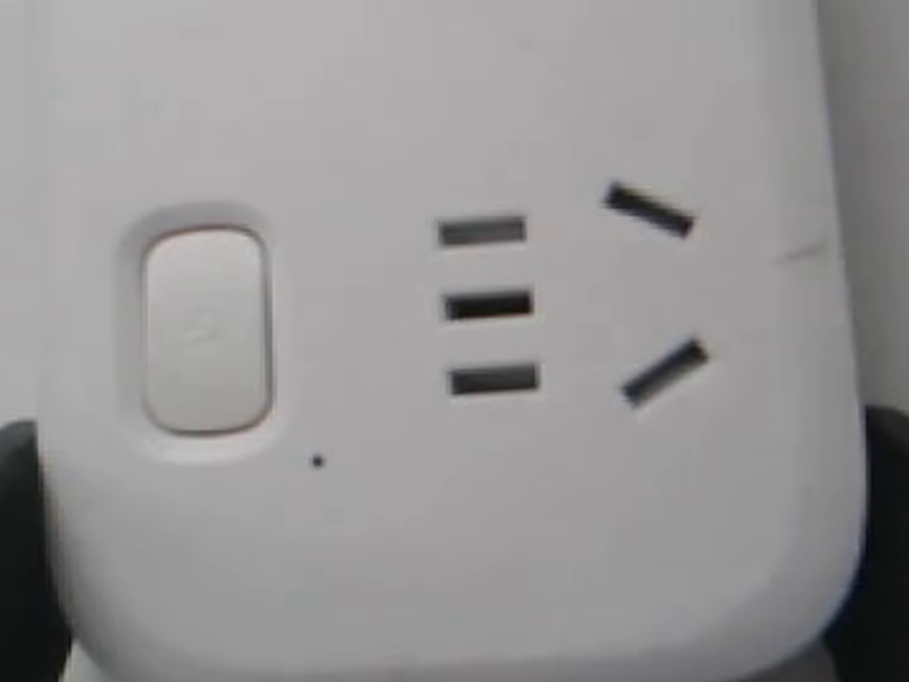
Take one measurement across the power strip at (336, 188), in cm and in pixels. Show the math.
Real size ≈ 6.7 cm
Edge pixels: (42, 194), (833, 178)
Size in the image = √((833 − 42)² + (194 − 178)²) = 791 px
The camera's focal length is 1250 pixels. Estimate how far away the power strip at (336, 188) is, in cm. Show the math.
Distance = focal length × real size / size in the image = 1250 × 6.7 / 791 = 10.6 cm
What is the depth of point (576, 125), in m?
0.103
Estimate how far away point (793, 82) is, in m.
0.103
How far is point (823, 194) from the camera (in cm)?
10.3
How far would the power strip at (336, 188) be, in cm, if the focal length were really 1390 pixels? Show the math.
Distance = focal length × real size / size in the image = 1390 × 6.7 / 791 = 11.8 cm
